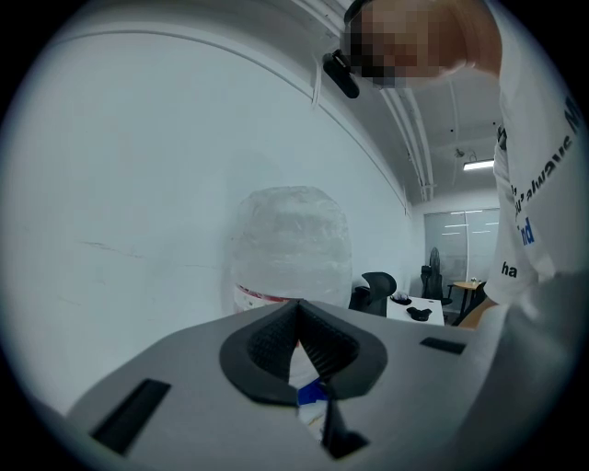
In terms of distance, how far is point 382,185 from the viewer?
4.107 ft

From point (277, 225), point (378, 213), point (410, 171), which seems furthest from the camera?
point (410, 171)

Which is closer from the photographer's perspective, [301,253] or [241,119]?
[301,253]

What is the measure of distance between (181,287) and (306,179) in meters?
0.566

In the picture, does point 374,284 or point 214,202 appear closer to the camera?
point 214,202

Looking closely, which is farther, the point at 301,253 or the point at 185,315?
the point at 185,315

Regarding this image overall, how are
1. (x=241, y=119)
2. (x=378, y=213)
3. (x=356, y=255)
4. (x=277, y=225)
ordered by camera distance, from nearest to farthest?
(x=277, y=225), (x=241, y=119), (x=356, y=255), (x=378, y=213)

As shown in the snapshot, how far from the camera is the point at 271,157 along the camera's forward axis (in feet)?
1.493

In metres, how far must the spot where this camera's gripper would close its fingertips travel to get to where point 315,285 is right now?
0.108

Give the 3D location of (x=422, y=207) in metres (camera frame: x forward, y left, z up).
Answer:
(2.803, -3.312, 0.681)

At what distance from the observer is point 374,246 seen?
3.289 ft

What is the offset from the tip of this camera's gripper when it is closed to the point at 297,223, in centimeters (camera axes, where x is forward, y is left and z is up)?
(9.6, 0.3, 6.9)

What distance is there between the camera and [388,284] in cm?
73.9

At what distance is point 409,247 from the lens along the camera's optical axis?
7.453 feet

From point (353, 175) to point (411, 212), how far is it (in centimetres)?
320.1

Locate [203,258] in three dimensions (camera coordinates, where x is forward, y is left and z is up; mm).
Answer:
(316, 232, -65)

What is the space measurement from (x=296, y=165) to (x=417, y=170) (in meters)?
2.525

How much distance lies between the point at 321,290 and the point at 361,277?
769 mm

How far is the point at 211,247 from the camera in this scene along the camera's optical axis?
0.329 meters

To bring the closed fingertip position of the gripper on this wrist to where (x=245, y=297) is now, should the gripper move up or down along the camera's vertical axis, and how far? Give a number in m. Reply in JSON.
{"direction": "down", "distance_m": 0.057}

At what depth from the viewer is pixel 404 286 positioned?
2.041m

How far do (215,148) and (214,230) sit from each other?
0.796ft

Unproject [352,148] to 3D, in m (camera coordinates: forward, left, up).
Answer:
(0.876, -0.424, 0.622)

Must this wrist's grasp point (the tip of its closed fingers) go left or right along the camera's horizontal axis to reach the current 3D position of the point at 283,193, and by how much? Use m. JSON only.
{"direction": "left", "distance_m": 0.025}

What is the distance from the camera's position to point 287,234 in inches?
7.99

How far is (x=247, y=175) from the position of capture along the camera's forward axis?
40.0cm

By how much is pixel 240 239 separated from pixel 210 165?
0.275 meters
